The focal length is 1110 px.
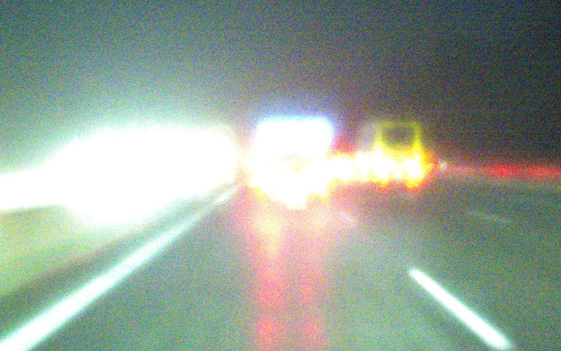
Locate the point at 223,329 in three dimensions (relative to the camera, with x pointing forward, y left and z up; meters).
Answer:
(10.01, 0.51, -1.37)

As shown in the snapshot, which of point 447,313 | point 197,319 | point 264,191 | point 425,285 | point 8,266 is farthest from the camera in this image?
point 264,191

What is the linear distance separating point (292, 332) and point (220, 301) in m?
1.89

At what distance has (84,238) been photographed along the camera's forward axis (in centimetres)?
1734

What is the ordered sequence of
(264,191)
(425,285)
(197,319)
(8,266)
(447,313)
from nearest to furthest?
(197,319) < (447,313) < (8,266) < (425,285) < (264,191)

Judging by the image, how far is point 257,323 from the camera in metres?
10.4

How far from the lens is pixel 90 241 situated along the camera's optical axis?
17.3 meters

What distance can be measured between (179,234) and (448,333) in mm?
12988

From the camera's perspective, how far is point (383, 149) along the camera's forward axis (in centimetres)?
6956

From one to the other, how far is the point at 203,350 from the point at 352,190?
20.4 metres

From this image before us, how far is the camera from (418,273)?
1474cm

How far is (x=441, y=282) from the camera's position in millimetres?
13622

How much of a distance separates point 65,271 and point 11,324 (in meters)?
4.36

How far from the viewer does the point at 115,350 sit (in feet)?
29.2

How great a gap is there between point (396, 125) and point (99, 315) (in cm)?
5936

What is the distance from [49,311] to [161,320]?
162 cm

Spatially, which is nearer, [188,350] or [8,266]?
[188,350]

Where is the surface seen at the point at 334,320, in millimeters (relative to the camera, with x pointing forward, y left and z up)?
(10566, -512, -1373)

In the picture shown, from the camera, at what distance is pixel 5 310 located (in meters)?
11.1

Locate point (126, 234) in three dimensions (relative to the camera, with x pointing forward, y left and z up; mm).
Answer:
(20797, 2879, -1088)

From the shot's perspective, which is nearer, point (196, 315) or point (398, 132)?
point (196, 315)

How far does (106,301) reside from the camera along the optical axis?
12.2 metres

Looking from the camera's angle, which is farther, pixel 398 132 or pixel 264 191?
pixel 398 132
